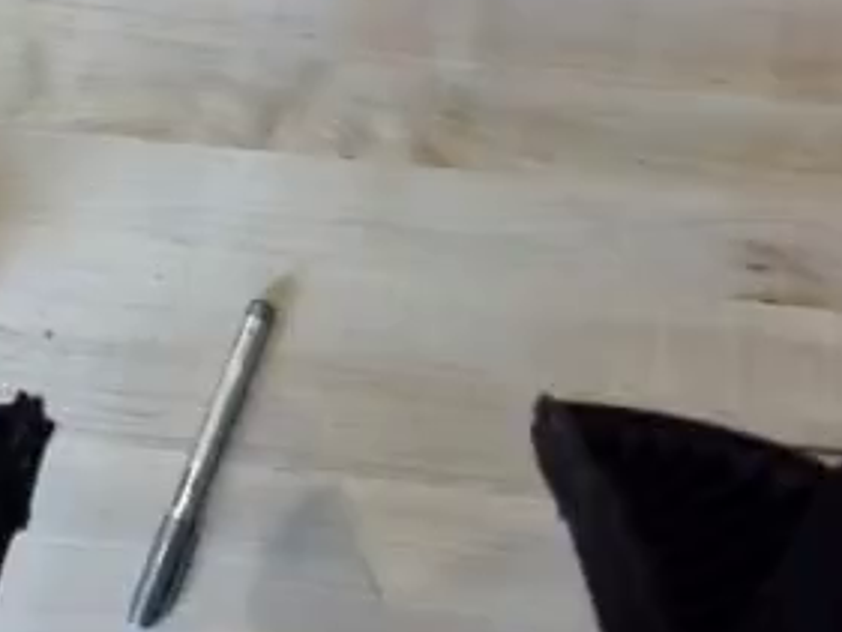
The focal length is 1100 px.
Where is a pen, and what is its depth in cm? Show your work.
Location: (205, 456)
Endpoints: (145, 626), (270, 286)
Size in pixels = sqrt((270 - 145)^2 + (626 - 286)^2) = 362 px
Real size: about 15.0 cm
Depth = focal length * real size / size in pixels = 1100 * 15.0 / 362 = 45.6 cm
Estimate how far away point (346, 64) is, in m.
0.491
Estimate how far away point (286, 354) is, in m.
0.465
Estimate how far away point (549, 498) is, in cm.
44.1
